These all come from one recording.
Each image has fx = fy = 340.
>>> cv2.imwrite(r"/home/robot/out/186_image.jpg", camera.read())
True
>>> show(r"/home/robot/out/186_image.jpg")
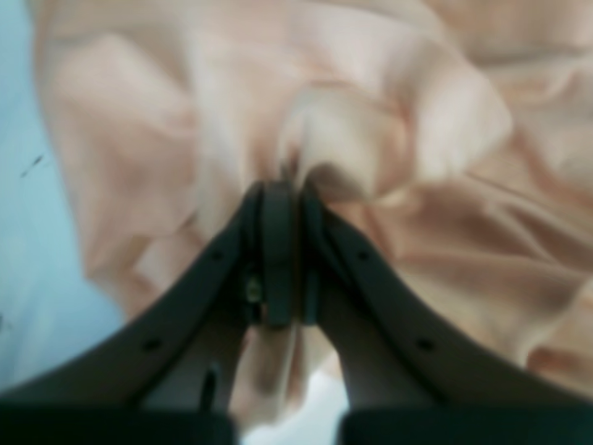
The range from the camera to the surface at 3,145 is 271 millimetres.
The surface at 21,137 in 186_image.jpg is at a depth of 266 millimetres.
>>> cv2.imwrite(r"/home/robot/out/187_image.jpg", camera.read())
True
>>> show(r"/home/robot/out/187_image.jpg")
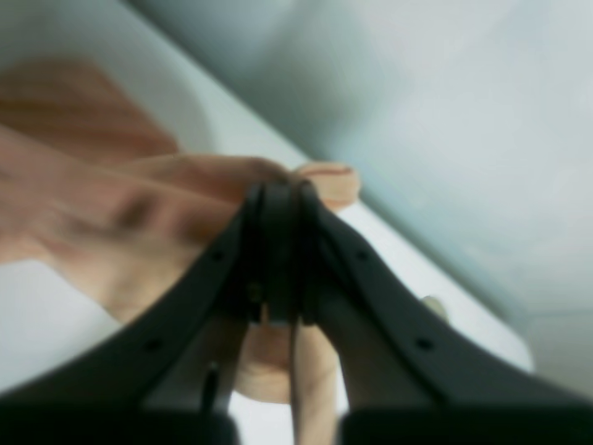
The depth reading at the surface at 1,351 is 320 millimetres.
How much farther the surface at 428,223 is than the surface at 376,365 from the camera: 491 millimetres.
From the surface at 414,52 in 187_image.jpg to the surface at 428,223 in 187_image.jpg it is 274 millimetres.
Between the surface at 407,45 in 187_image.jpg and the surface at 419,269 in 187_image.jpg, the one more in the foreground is the surface at 407,45 in 187_image.jpg.
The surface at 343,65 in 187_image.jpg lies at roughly 432 millimetres from the camera.
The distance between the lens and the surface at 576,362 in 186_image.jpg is 130 millimetres.
